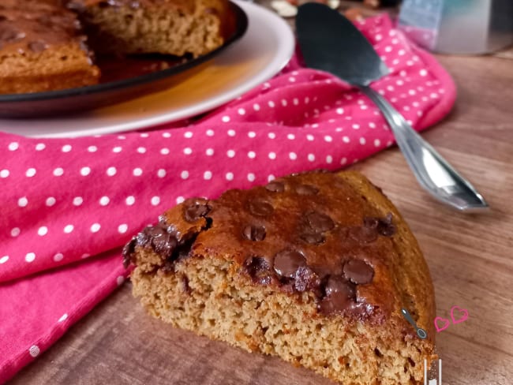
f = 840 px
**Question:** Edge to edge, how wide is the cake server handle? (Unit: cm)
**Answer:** 1.8 centimetres

